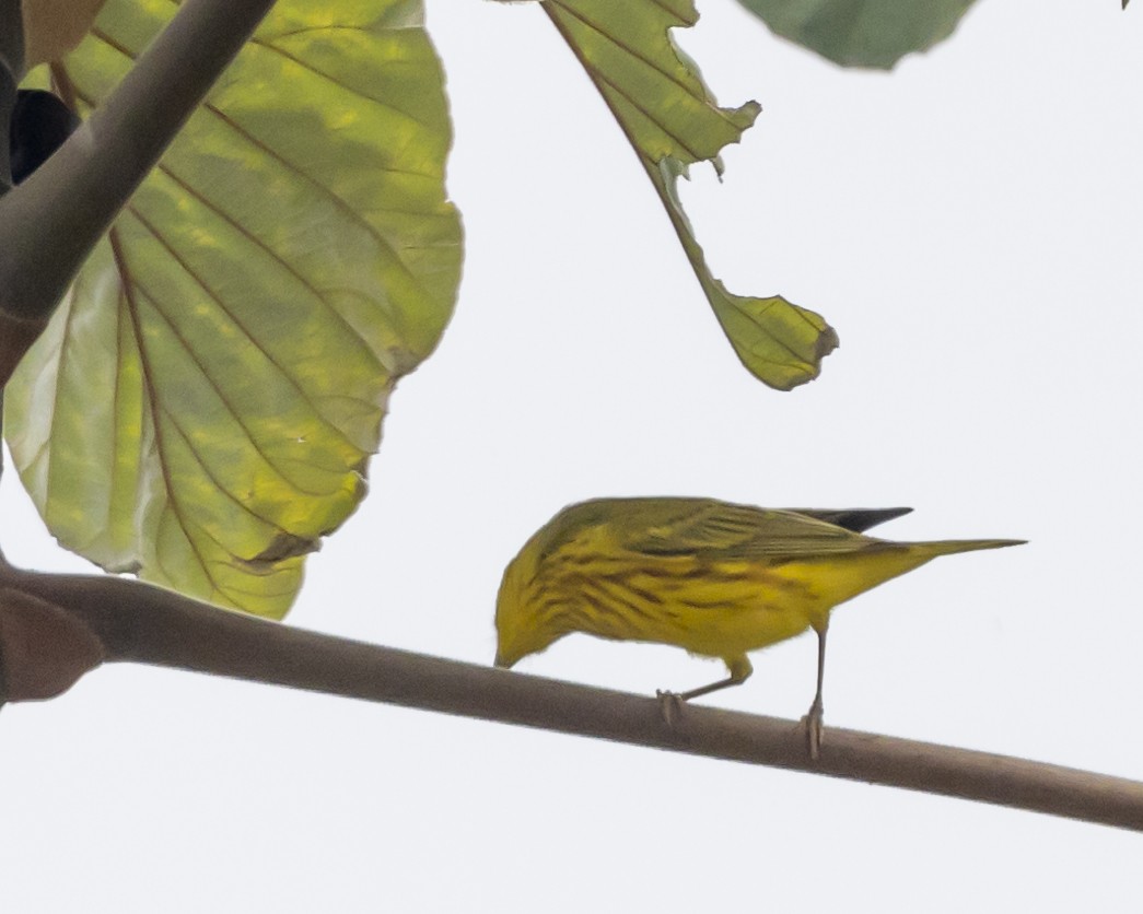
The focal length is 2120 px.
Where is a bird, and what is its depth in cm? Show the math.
Position in the image: (701, 579)
Endpoints: (500, 593), (1021, 542)
Apparent size = √((1021 - 500)² + (593 - 542)²) = 523 px
True size ≈ 11.3 cm
Distance from the camera = focal length × true size / apparent size = 2120 × 11.3 / 523 = 45.8 cm
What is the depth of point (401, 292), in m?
0.41
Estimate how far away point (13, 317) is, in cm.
29.1
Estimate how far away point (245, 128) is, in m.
0.41
